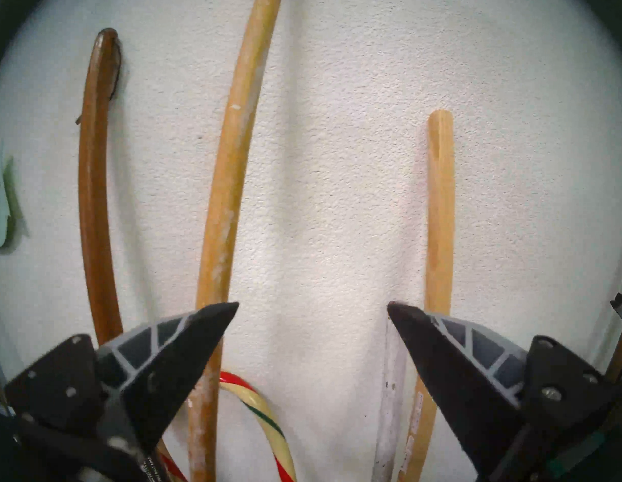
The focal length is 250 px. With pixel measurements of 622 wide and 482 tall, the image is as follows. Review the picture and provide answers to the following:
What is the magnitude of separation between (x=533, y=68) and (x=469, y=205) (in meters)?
0.219

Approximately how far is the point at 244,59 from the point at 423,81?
19.8cm

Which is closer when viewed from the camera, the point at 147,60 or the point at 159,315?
the point at 147,60

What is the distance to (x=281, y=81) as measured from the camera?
25.4cm

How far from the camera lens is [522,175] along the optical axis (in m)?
0.278

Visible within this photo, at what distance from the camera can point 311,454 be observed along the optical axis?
0.361 meters

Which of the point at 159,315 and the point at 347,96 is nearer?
the point at 347,96

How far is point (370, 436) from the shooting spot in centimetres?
35.4

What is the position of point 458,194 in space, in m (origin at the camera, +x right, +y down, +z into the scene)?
(0.176, -0.056, 0.282)

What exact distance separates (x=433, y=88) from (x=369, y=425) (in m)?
0.472

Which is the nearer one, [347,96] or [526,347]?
[347,96]

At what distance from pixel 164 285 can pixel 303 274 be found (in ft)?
0.582

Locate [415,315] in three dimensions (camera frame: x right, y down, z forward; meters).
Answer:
(0.041, 0.030, 0.095)

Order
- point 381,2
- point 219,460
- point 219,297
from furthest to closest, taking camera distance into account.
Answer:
point 219,460 → point 381,2 → point 219,297

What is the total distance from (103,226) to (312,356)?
293 mm

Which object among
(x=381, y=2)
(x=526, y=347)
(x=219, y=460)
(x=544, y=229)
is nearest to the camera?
(x=381, y=2)

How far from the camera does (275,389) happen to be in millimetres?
331

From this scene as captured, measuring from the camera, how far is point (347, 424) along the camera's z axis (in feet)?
1.140

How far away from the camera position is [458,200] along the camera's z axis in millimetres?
283

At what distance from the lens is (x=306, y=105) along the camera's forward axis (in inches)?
10.22

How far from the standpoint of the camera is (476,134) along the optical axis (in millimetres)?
268

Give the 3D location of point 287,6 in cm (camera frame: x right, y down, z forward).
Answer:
(-2.6, -26.2, 23.6)

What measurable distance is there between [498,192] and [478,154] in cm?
5.4
